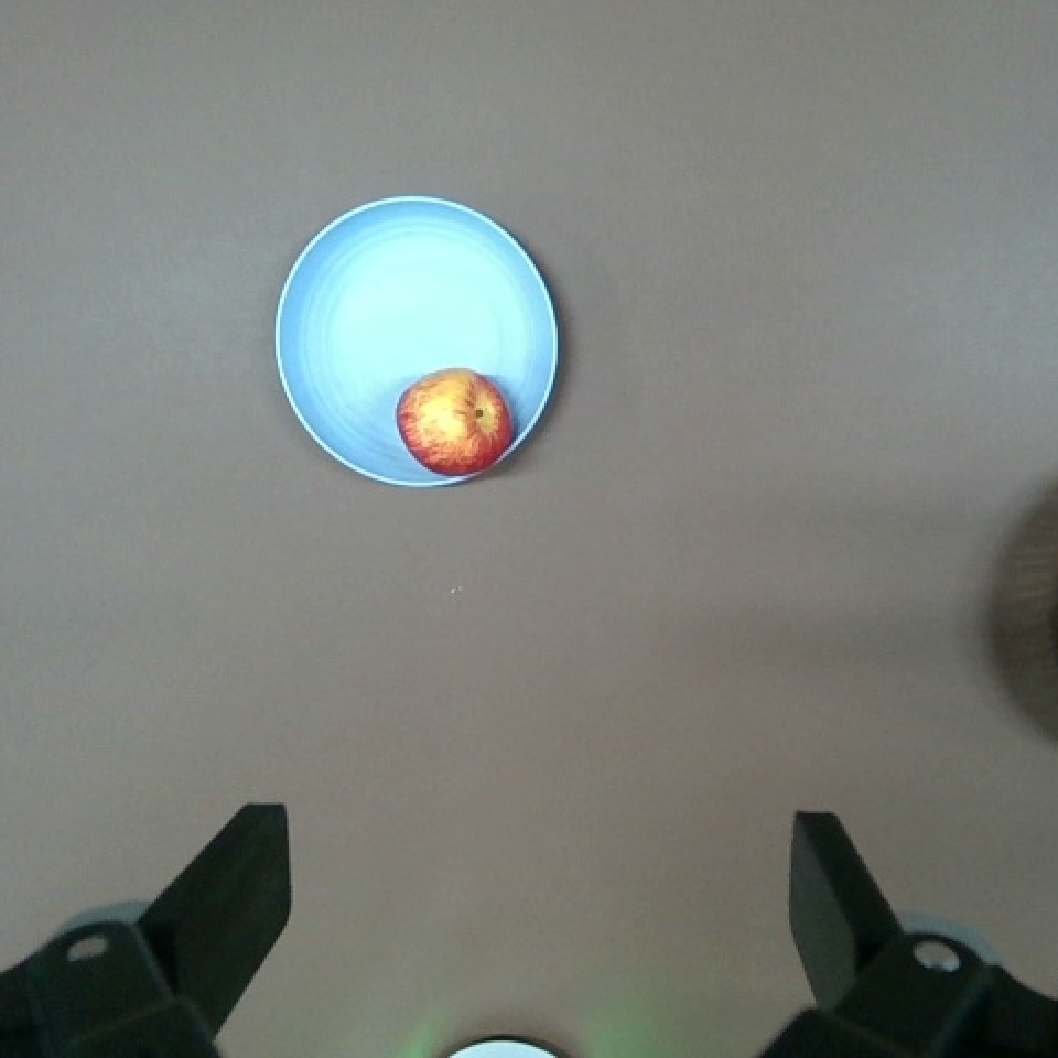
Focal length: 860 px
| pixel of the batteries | no batteries in view |
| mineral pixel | not in frame |
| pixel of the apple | x=452, y=422 |
